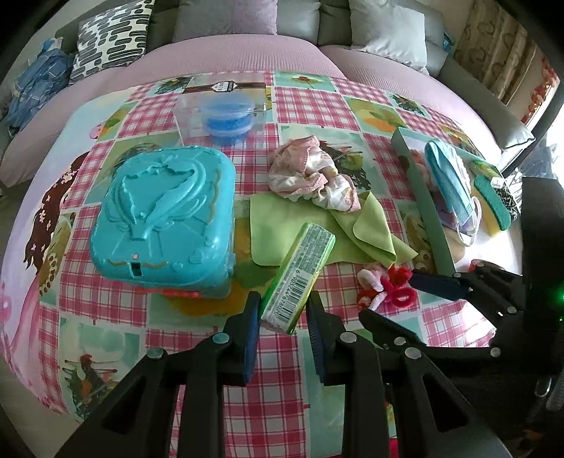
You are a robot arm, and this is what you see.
Given the crumpled pink-and-white garment at (310, 173) and the teal plastic case at (162, 211), the farther one from the lens is the crumpled pink-and-white garment.
The green tissue pack at (303, 268) is approximately 0.8 inches in width.
The 3D distance between the green tissue pack at (303, 268) and the teal plastic case at (162, 211) comes to 3.0 inches.
The camera is separated from the blue tub at (226, 109) by 7.4 inches.
